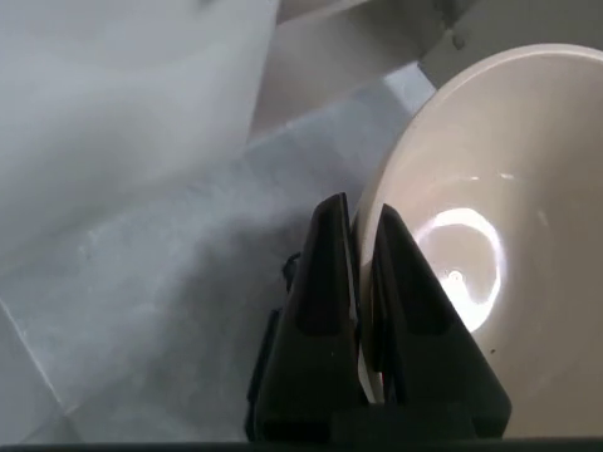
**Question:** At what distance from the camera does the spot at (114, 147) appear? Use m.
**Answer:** The camera is 0.352 m from the spot at (114, 147).

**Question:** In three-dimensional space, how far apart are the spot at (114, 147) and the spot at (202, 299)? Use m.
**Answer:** Straight line: 0.391 m.

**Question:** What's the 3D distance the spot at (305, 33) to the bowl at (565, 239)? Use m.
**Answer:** They're about 0.623 m apart.

